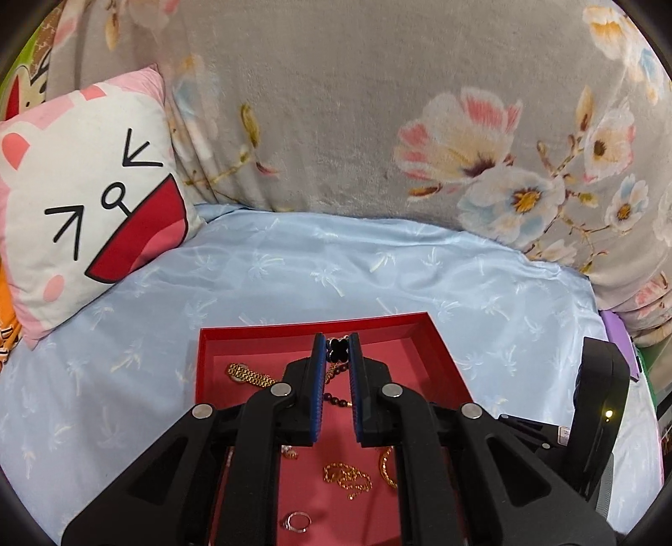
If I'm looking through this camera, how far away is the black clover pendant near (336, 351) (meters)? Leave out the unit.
0.13

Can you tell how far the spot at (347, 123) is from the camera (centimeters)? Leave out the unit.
32

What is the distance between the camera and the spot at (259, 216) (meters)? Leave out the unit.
0.41

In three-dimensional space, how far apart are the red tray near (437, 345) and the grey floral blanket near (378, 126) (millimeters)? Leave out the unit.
292

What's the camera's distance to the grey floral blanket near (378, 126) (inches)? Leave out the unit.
12

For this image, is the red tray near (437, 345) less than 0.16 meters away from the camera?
no

